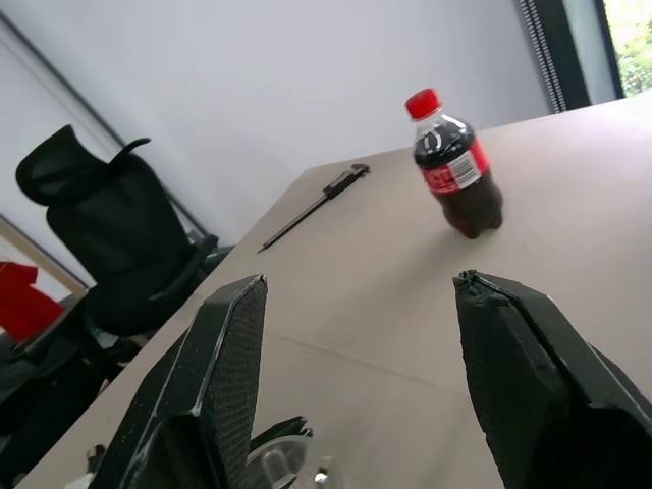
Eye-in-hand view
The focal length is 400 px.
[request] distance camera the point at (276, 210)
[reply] It's about 79.6 centimetres away.
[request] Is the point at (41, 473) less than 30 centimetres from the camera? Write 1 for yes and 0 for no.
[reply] 0
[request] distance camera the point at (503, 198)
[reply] I'd say 42.1 centimetres.
